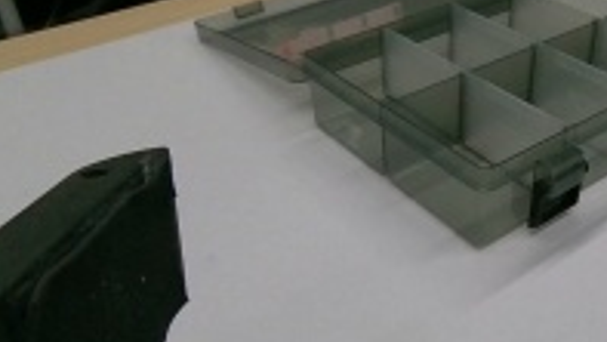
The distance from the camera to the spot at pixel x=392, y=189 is 30.2 centimeters.
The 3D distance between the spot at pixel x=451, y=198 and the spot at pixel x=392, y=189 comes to 4.1 centimeters.
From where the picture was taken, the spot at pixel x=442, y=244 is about 26.7 centimeters away.
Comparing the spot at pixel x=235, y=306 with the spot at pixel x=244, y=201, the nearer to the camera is the spot at pixel x=235, y=306.
